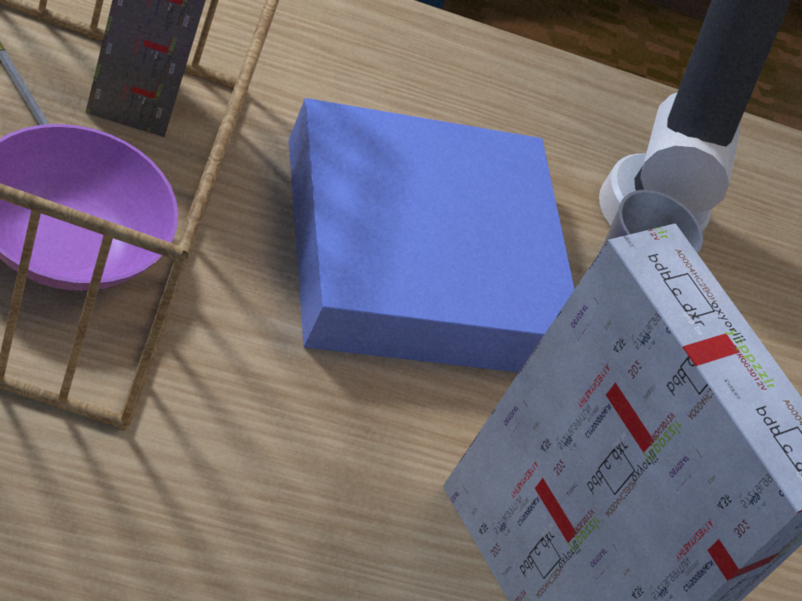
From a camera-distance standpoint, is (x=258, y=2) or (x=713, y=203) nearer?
(x=713, y=203)

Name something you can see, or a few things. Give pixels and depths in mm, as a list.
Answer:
- box [423, 238]: 1232 mm

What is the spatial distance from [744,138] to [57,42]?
0.70 m

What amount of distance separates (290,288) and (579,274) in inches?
10.98

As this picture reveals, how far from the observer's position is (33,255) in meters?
1.16

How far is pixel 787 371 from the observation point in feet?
4.45

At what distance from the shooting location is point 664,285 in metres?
0.92

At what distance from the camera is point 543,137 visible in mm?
1446

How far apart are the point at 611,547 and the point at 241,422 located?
0.30m

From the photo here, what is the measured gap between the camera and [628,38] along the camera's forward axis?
8.799 feet

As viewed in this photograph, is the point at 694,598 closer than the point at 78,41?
Yes

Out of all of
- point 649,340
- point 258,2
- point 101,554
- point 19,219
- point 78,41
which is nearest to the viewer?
point 649,340

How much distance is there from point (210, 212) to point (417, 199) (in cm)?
17.3

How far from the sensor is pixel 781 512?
33.62 inches

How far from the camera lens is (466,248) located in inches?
48.85

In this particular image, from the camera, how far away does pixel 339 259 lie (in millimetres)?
1187

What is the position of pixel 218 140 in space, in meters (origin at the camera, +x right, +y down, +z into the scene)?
(-0.123, -0.108, 1.009)

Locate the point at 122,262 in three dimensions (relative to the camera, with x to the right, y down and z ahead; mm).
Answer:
(-218, -30, 1172)
